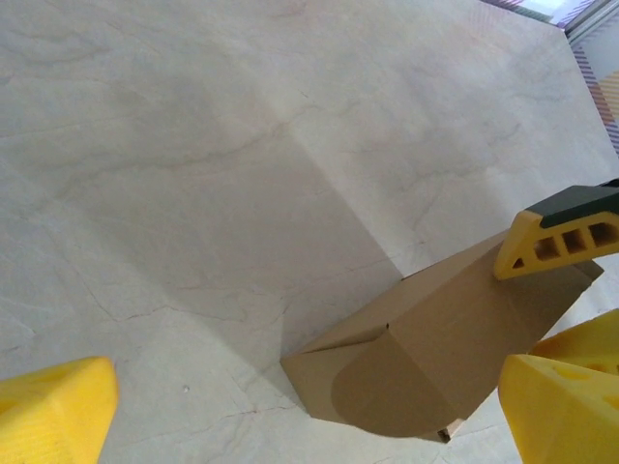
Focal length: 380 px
Give the along-axis distance from the fingertip plane to the cardboard near (x=404, y=367).
Answer: Around 57 mm
What's the left-right separation from the fingertips to the cardboard near (x=404, y=367)?
Answer: Right: 44 mm
